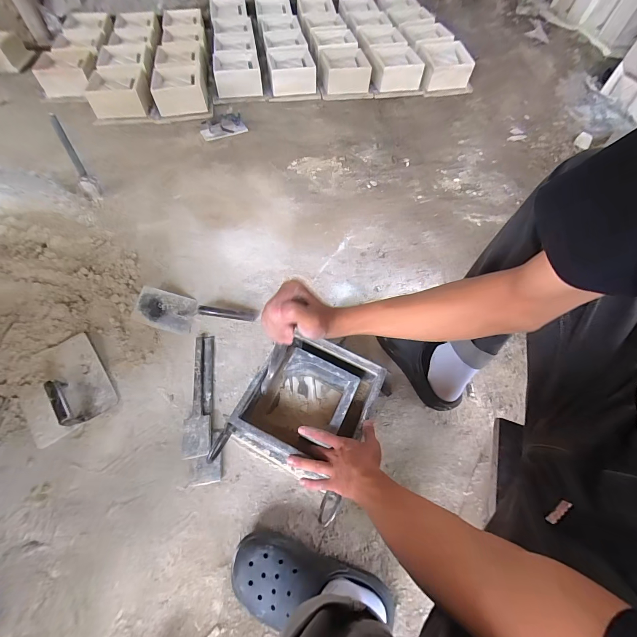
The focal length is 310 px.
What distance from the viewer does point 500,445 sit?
19.81 inches

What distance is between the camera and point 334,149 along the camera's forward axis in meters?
1.262

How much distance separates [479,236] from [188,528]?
1120 mm

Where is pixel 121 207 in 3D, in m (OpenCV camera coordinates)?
(-0.636, -0.360, 0.995)

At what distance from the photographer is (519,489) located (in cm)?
35.9

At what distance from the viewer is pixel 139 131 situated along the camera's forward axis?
4.053 ft

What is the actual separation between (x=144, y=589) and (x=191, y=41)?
1950 mm

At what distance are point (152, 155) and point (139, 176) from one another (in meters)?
0.137

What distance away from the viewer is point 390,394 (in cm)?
71.4

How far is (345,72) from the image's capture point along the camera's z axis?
1379 millimetres

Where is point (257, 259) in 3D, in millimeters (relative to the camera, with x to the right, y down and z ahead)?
(-178, -170, 892)

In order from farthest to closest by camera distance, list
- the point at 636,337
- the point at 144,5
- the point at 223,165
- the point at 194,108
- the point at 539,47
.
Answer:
the point at 539,47, the point at 144,5, the point at 194,108, the point at 223,165, the point at 636,337

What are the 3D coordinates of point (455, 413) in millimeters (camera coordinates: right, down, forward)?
(315, 219, 709)

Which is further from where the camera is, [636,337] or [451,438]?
[451,438]

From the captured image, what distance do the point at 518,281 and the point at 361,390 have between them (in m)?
0.409

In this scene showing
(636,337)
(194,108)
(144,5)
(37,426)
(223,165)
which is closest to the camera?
(636,337)

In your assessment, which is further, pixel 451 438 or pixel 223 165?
pixel 223 165

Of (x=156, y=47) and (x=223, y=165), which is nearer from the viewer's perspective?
(x=223, y=165)

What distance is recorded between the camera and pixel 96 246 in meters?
0.887

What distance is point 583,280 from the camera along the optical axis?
0.294 m

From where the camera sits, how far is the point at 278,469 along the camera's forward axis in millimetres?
636

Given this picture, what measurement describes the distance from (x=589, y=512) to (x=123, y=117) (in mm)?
1733

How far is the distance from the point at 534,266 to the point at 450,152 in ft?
4.049
